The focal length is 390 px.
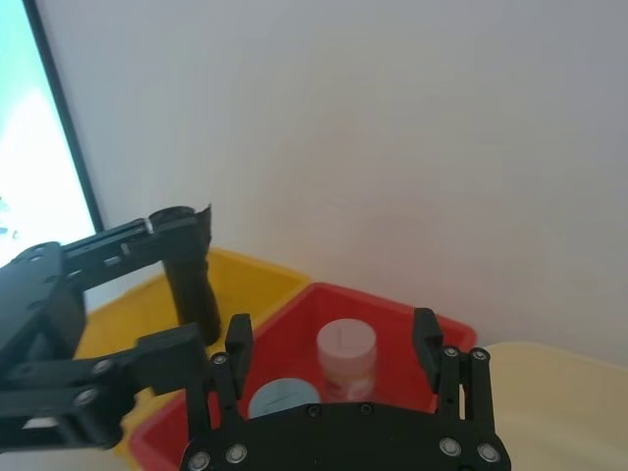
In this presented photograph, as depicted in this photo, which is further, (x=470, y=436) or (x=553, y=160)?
(x=553, y=160)

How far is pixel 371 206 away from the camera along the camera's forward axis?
1.414ft

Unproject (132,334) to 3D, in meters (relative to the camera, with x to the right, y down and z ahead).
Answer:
(-0.220, 0.119, 0.461)

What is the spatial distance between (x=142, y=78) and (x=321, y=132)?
1.014ft

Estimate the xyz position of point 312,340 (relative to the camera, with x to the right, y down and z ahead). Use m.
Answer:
(-0.004, 0.121, 0.448)

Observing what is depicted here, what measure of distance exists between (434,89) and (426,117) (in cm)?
2.5

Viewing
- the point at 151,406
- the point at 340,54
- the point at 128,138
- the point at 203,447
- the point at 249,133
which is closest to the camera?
the point at 203,447

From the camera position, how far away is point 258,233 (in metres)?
0.54

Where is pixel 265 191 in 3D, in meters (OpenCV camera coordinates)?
(-0.066, -0.058, 0.510)

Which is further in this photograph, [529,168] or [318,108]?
[318,108]

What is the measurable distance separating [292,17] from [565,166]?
0.30 meters

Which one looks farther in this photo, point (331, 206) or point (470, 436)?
point (331, 206)

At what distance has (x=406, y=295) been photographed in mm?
444

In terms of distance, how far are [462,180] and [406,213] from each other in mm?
68

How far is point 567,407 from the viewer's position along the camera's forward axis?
0.31 m

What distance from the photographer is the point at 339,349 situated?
32.0 cm

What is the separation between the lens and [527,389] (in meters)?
0.32

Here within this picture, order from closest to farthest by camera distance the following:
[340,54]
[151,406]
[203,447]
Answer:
1. [203,447]
2. [151,406]
3. [340,54]

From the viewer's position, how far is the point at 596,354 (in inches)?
14.08

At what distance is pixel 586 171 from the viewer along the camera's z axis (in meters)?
0.31

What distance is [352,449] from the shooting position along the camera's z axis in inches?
3.89

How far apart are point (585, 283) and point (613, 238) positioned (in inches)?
1.90

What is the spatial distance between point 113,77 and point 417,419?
26.26 inches
